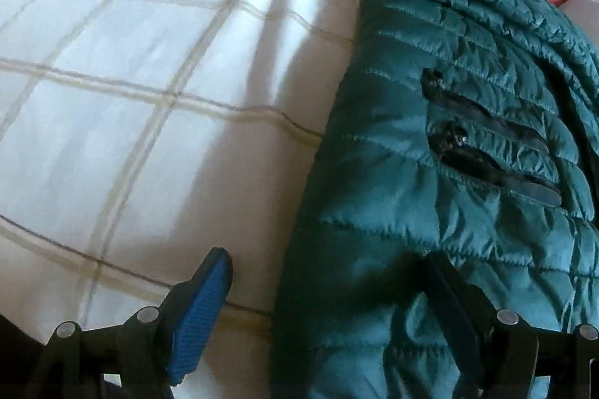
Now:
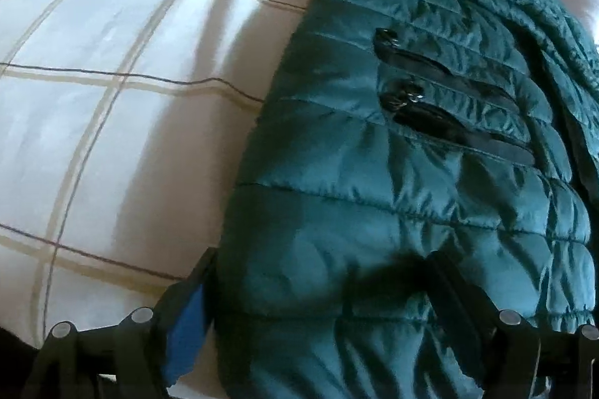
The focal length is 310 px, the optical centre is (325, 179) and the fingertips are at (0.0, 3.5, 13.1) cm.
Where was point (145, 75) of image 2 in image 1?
[196, 96]
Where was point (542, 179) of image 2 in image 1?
[568, 218]
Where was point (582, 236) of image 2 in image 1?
out of view
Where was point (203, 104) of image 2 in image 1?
[257, 132]
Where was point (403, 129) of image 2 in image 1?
[449, 171]
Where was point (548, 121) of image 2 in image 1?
[575, 161]
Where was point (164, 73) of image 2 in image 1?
[216, 96]
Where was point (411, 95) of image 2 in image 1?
[457, 137]
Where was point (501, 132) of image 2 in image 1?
[533, 173]
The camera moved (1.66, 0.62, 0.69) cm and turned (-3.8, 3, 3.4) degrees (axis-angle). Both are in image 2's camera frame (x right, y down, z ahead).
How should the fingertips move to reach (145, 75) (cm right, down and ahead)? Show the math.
Match in image 1: (196, 96)
Lens distortion: too large to triangulate
Depth by eye ≈ 14.0 cm
Right of the camera ≈ -9.7 cm
Down from the camera ≈ -5.6 cm
From the fingertips = (right, down, depth) − fingertips = (-9.7, -5.6, 14.0) − (0.0, 3.5, 13.1) = (-9.7, -9.1, 0.9) cm
Would the fingertips close on that exact spot? no
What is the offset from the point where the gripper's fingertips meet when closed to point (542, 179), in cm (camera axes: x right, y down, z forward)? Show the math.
Match in image 1: (568, 218)
Lens distortion: too large to triangulate
Depth by eye ≈ 14.9 cm
Right of the camera ≈ 12.7 cm
Down from the camera ≈ 0.0 cm
From the fingertips = (right, down, depth) − fingertips = (12.7, 0.0, 14.9) − (0.0, 3.5, 13.1) = (12.7, -3.5, 1.8) cm
Would the fingertips close on that exact spot? no
